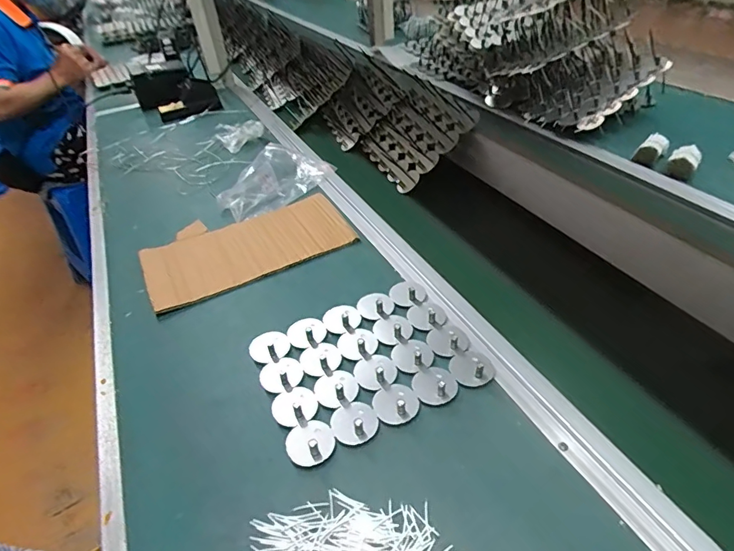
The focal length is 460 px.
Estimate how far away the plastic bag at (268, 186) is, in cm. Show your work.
Edges: (235, 221), (313, 158)
Physical size ≈ 17.8 cm
Apparent size = √((313 − 235)² + (221 − 158)²) = 100 px
Distance from the camera = focal length × physical size ÷ apparent size = 460 × 17.8 ÷ 100 = 81.9 cm
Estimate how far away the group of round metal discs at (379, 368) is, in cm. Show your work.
Edges: (271, 414), (468, 337)
Physical size ≈ 22.9 cm
Apparent size = √((468 − 271)² + (414 − 337)²) = 212 px
Distance from the camera = focal length × physical size ÷ apparent size = 460 × 22.9 ÷ 212 = 49.7 cm
